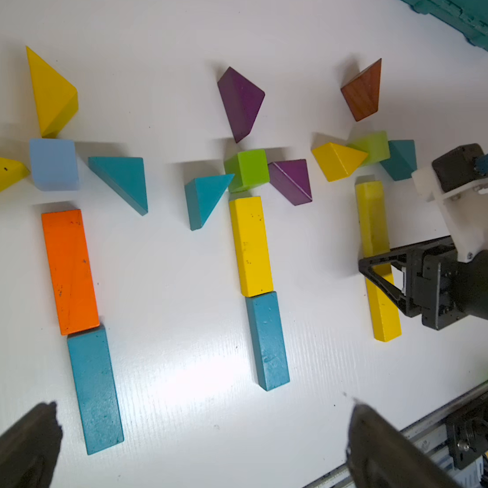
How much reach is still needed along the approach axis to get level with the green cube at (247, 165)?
212 mm.
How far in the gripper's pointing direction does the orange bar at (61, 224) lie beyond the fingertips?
151 mm.
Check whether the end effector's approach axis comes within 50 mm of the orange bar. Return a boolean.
False
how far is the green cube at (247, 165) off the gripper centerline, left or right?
Right: 40 mm.
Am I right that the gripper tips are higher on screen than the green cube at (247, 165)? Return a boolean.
False.
